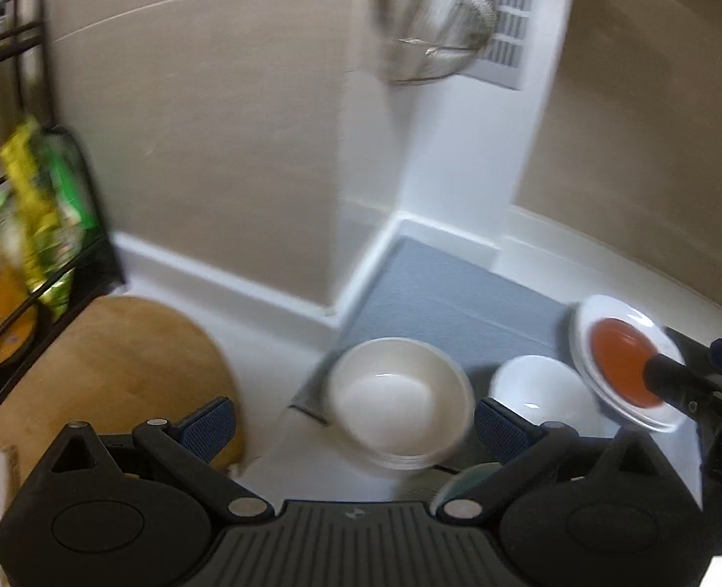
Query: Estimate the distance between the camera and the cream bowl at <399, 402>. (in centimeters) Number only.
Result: 32.7
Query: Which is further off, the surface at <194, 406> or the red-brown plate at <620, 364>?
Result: red-brown plate at <620, 364>
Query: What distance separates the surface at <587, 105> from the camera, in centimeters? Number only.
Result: 42.2
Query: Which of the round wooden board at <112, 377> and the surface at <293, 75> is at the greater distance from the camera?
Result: round wooden board at <112, 377>
